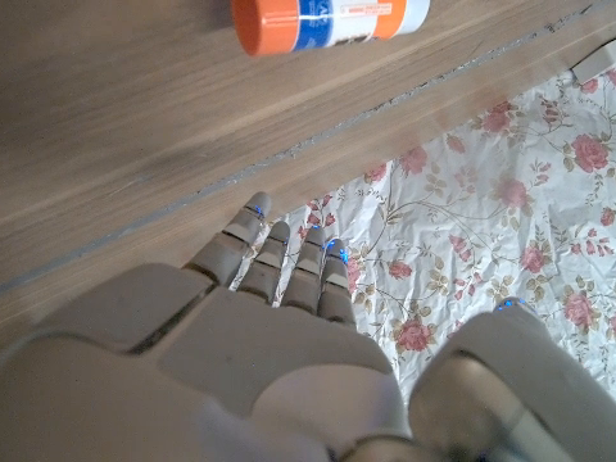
The glue stick at (330, 19) is at a depth of 119 millimetres.
The nearer to the camera, of the point at (571, 155) and the point at (184, 245), is the point at (184, 245).
In this image, the point at (358, 316) is behind the point at (422, 112) by roughly 137 millimetres.
Of the point at (177, 208) and the point at (516, 282), the one nearer the lens is the point at (177, 208).
distance from the point at (177, 208) to the glue stick at (330, 19) is roughly 216 millimetres
Seen from the camera, the point at (100, 244) lies at a depth of 268 millimetres.
